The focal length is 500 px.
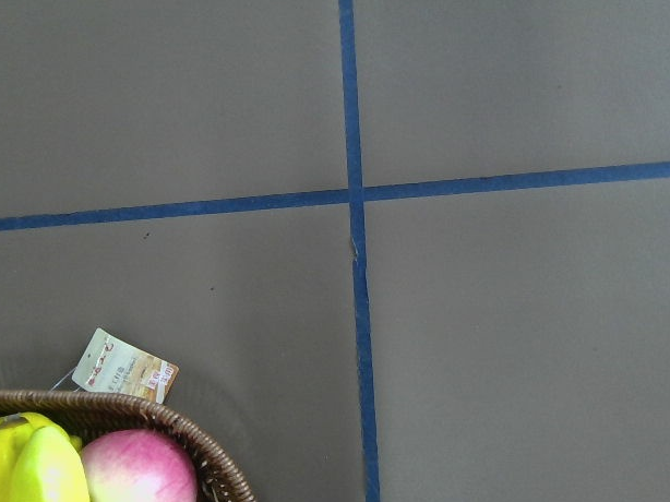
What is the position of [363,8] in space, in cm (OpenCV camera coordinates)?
(2.0, -17.2, 35.7)

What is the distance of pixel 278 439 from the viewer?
360 mm

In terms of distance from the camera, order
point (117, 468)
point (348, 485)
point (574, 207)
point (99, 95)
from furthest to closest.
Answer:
point (99, 95)
point (348, 485)
point (574, 207)
point (117, 468)

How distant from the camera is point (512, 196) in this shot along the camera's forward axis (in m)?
0.337

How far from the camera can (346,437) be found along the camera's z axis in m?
0.353

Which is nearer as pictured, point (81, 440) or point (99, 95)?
point (81, 440)

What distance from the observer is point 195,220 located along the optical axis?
37.5 centimetres

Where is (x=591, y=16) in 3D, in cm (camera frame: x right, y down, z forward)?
(17.0, -15.5, 33.1)

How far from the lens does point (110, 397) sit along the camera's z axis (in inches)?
13.14

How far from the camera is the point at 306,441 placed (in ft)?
1.172

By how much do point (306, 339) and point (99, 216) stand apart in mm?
185

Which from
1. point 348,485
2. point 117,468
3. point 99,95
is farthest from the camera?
point 99,95

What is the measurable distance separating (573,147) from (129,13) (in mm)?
340

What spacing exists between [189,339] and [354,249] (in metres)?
0.139

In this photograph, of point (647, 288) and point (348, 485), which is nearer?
point (647, 288)

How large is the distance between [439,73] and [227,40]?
15.7 cm

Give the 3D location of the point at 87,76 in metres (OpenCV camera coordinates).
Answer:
(-0.192, -0.135, 0.393)

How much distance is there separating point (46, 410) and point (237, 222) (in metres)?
0.185

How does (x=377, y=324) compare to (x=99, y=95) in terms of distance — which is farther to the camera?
(x=99, y=95)

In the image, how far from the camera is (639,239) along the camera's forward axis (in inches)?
12.69

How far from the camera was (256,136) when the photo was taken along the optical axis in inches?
14.51

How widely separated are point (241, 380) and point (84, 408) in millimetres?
106

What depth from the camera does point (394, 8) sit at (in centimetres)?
35.4
